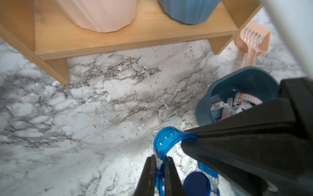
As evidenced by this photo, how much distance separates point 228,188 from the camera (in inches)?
7.88

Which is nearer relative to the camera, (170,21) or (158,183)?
(158,183)

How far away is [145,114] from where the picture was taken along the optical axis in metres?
0.216

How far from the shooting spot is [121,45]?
16.8 cm

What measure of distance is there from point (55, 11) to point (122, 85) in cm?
13.8

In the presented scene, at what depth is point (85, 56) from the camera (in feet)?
0.760

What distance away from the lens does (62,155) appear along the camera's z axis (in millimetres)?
176

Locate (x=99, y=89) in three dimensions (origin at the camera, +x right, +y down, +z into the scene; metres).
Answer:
(-0.116, -0.020, 0.217)

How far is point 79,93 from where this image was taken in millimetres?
208

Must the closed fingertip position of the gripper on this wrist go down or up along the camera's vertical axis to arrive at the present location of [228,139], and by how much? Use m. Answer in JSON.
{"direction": "up", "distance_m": 0.027}

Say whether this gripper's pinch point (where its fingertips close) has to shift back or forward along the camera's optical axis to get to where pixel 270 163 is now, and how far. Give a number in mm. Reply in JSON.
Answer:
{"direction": "back", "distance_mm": 44}

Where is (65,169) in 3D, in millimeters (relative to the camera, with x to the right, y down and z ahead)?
(-145, 102, 171)

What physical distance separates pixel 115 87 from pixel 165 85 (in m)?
0.106

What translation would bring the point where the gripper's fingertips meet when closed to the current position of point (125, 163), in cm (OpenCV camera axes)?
(-5.5, 5.1, 9.1)

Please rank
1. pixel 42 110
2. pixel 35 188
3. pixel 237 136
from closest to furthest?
pixel 237 136
pixel 35 188
pixel 42 110

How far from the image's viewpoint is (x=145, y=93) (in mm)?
229

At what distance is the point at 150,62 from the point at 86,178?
23.3cm

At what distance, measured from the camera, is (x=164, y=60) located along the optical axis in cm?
26.1

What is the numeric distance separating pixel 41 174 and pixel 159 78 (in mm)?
247

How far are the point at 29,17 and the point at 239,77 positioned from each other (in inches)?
12.98

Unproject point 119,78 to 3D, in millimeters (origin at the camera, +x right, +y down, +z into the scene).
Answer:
(-81, -41, 229)

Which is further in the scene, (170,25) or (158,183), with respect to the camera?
(170,25)

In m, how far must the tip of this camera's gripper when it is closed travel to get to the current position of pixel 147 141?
0.111

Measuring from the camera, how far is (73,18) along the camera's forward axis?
13.8 centimetres

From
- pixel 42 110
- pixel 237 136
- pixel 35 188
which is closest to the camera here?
pixel 237 136

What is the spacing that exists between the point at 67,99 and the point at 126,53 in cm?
14.5

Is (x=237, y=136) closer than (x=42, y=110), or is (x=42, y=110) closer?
(x=237, y=136)
